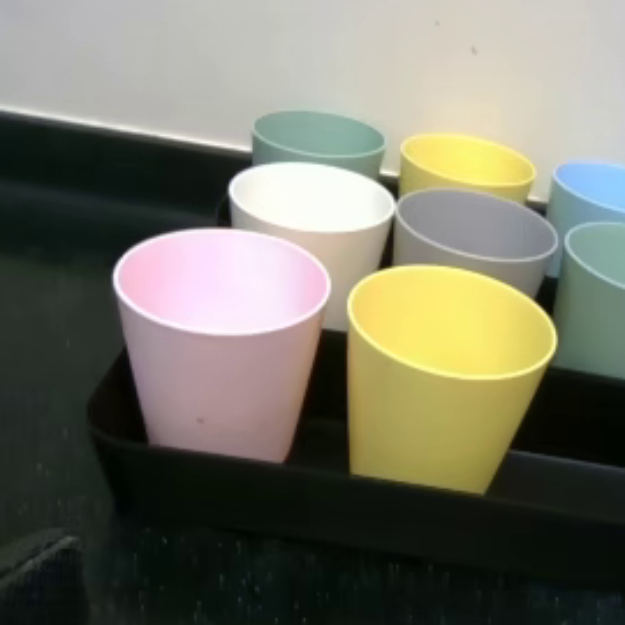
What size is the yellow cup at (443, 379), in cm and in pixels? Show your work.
Real span ≈ 8.6 cm
Opposite edges: (427, 485), (460, 270)
Span in pixels = √((460 − 427)² + (485 − 270)²) = 218 px
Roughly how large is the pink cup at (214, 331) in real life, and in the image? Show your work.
Real span ≈ 8.8 cm
Opposite edges: (198, 450), (229, 230)
Span in pixels = √((229 − 198)² + (450 − 230)²) = 222 px
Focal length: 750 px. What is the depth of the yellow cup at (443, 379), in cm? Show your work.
Depth = focal length × real span ÷ span in pixels = 750 × 8.6 ÷ 218 = 29.6 cm
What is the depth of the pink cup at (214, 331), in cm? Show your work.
Depth = focal length × real span ÷ span in pixels = 750 × 8.8 ÷ 222 = 29.7 cm
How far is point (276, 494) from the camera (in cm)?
26.9
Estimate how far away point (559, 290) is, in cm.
34.9
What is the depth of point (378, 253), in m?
0.339
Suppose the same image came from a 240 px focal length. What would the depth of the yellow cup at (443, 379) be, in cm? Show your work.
Depth = focal length × real span ÷ span in pixels = 240 × 8.6 ÷ 218 = 9.5 cm
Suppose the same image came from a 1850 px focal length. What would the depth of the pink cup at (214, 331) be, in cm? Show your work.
Depth = focal length × real span ÷ span in pixels = 1850 × 8.8 ÷ 222 = 73.3 cm
